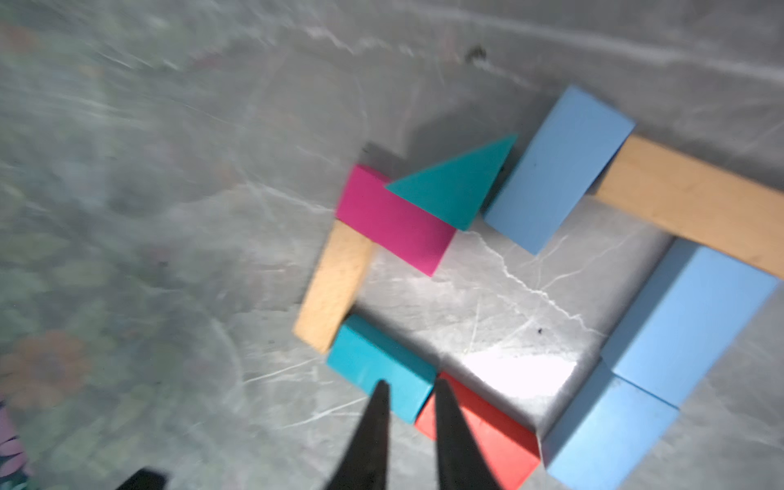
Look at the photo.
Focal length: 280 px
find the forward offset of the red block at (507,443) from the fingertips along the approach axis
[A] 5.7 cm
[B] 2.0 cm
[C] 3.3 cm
[B]
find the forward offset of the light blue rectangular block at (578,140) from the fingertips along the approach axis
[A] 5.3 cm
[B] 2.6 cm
[A]
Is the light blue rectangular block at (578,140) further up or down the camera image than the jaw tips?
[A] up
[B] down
[A]
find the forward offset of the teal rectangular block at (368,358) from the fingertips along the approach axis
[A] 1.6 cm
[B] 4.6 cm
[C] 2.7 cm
[B]
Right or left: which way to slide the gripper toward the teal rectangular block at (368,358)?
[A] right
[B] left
[B]
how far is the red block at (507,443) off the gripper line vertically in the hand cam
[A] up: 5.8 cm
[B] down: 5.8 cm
[B]
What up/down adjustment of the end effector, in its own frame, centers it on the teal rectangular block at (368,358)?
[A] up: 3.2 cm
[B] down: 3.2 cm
[B]
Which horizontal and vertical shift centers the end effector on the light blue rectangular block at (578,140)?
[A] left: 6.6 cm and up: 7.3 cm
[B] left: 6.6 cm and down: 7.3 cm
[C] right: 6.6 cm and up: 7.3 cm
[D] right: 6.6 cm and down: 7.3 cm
[C]
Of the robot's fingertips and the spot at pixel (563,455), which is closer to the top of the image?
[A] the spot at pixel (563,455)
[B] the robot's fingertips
[B]
